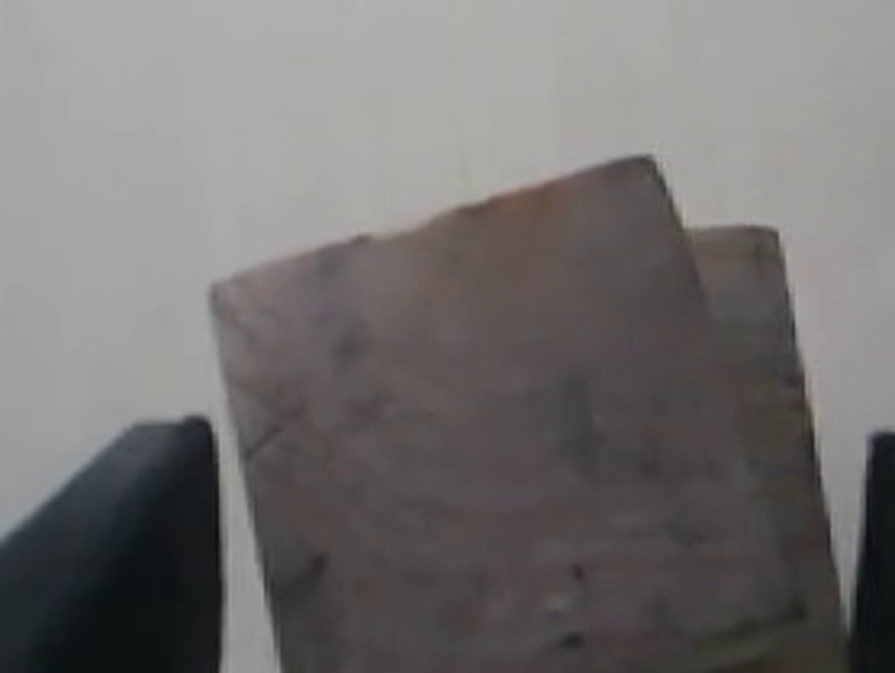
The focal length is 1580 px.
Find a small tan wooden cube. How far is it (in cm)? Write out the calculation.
Location: (519, 532)
Endpoints: (260, 539), (735, 400)
Size in pixels = sqrt((735 - 260)**2 + (539 - 400)**2) = 495 px
Real size ~ 3.7 cm
Distance = focal length * real size / size in pixels = 1580 * 3.7 / 495 = 11.8 cm
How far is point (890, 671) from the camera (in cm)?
11.0
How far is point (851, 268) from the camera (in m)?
0.36
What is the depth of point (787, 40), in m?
0.38
